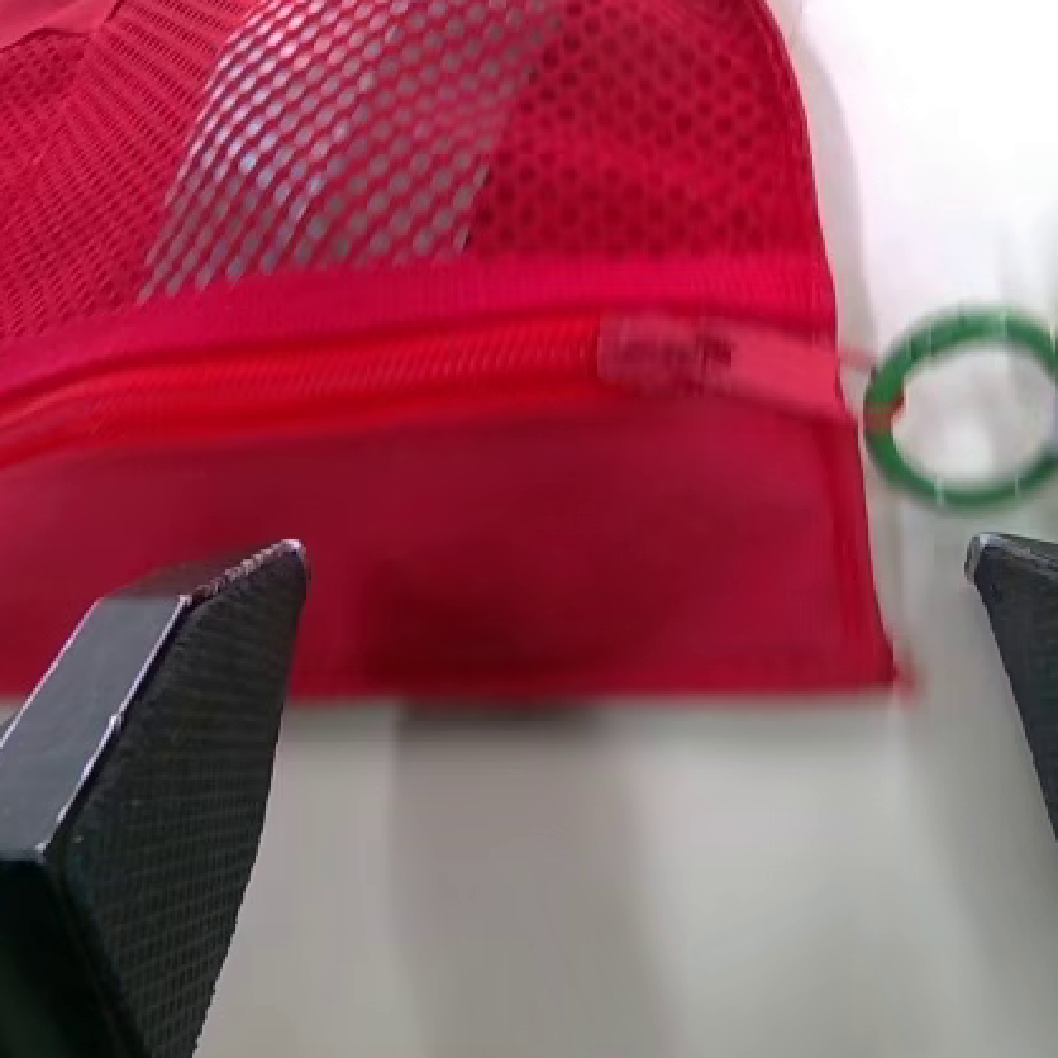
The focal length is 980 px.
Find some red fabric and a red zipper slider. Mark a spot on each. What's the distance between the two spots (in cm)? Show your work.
Red fabric: at (234, 246), depth ≈ 12.0 cm
Red zipper slider: at (677, 355), depth ≈ 9.9 cm
Difference across the image ≈ 5.4 cm
Depth difference = 12.0 - 9.9 = 2.1 cm
Distance = √(difference across the image² + depth difference²) = √(5.4² + 2.1²) = 5.8 cm
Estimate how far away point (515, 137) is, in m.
0.116
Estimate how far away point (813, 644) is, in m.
0.098
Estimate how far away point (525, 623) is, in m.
0.103
